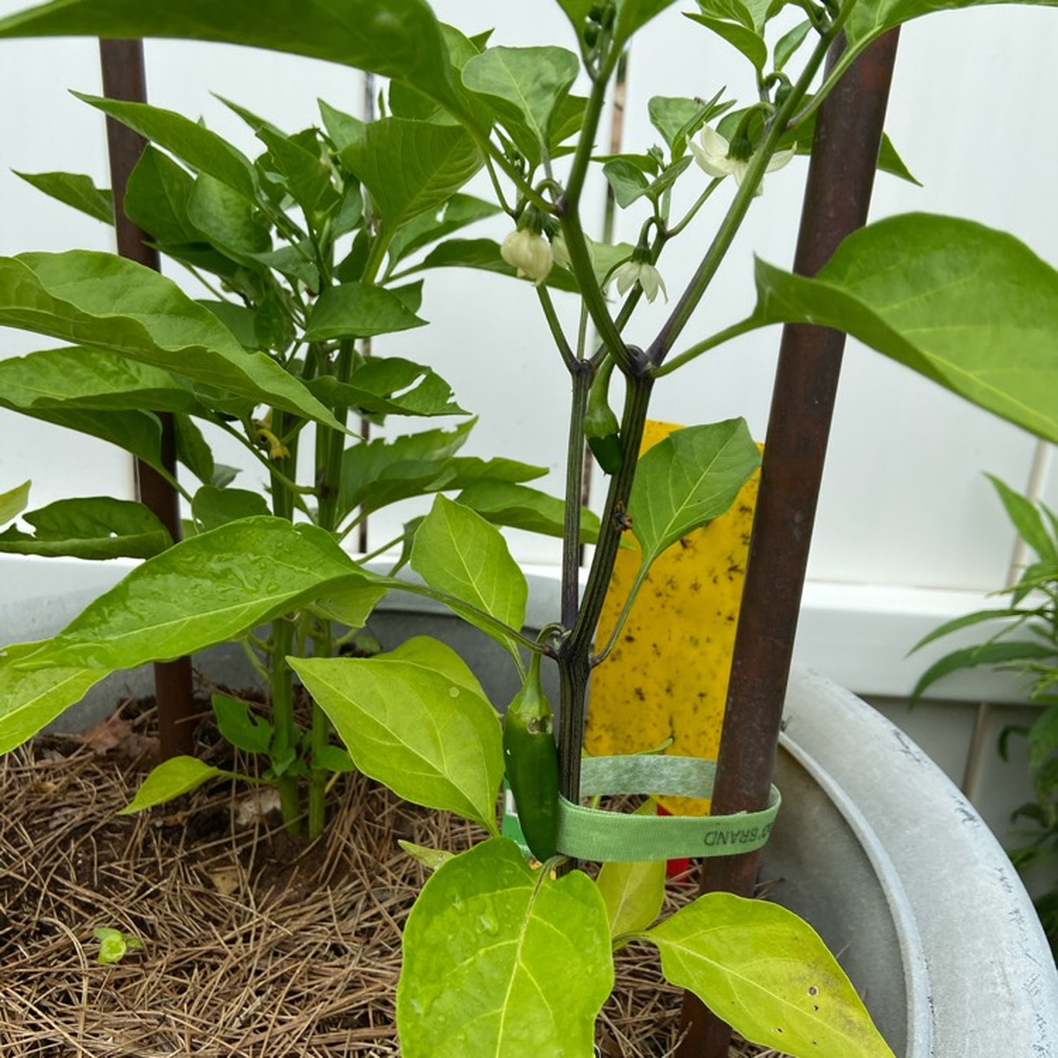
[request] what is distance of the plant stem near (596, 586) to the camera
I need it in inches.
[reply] Approximately 15.7 in
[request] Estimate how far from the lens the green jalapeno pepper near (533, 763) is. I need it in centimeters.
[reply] Approximately 40.7 cm
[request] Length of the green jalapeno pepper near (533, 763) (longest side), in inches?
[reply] Approximately 2.2 in
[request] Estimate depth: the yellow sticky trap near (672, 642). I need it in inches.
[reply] Approximately 21.2 in
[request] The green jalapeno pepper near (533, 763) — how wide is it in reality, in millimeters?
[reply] Approximately 14 mm
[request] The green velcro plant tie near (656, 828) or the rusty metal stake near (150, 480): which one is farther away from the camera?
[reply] The rusty metal stake
